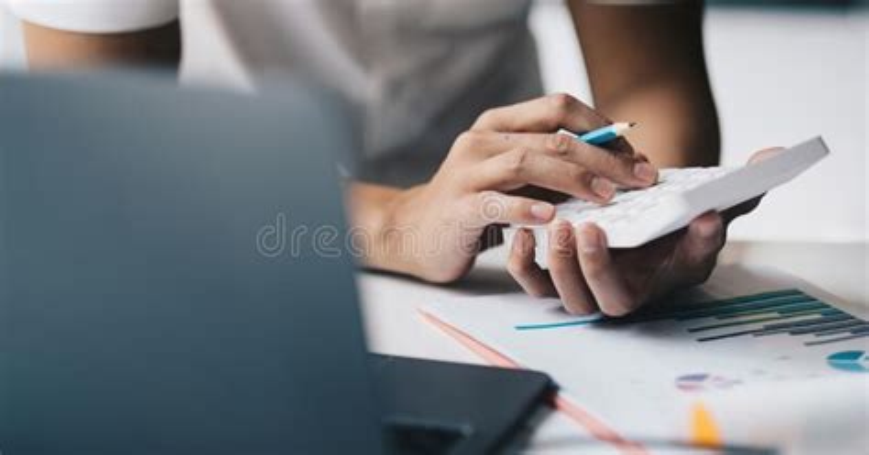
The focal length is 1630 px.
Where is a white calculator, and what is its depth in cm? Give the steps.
Location: (681, 197)
Opposite edges: (508, 241), (827, 153)
Size in pixels = sqrt((827 - 508)^2 + (241 - 153)^2) = 331 px
Actual size: about 17.5 cm
Distance = focal length * actual size / size in pixels = 1630 * 17.5 / 331 = 86.2 cm
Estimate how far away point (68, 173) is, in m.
0.699
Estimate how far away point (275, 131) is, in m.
0.665
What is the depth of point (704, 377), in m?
0.844
